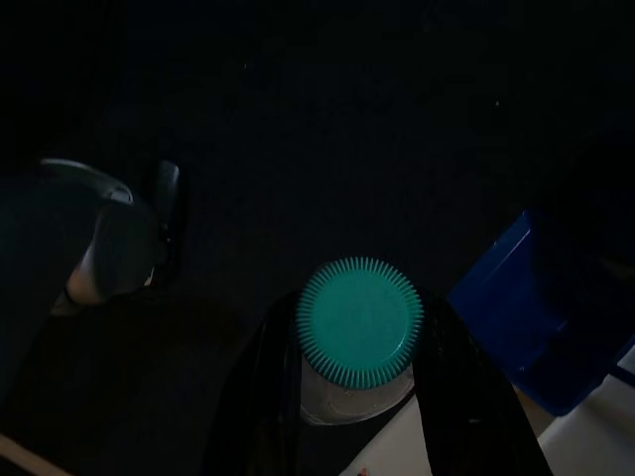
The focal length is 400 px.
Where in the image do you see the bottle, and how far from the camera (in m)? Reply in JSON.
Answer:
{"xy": [359, 316], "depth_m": 0.084}

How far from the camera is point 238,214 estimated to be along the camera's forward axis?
0.60m

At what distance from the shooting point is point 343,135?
1.961 feet

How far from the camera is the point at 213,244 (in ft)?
1.98

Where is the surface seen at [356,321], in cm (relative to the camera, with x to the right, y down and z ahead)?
(0.9, 1.9, 8.4)

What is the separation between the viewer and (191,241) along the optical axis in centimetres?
60.0

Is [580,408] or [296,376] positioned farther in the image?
[580,408]

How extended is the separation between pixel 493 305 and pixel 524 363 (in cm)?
10.4

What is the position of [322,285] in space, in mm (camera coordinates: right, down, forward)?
(2, 11, 87)

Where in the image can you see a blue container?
[537, 316]

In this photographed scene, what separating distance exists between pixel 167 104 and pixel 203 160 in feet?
0.31

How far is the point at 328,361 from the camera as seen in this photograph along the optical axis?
0.08 metres

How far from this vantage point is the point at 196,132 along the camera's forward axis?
581 mm

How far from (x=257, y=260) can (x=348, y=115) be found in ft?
0.85

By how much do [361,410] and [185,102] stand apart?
0.55 m

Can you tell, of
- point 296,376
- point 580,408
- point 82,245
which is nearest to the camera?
point 296,376

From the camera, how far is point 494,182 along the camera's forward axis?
62.9 centimetres

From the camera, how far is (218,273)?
60.8 centimetres
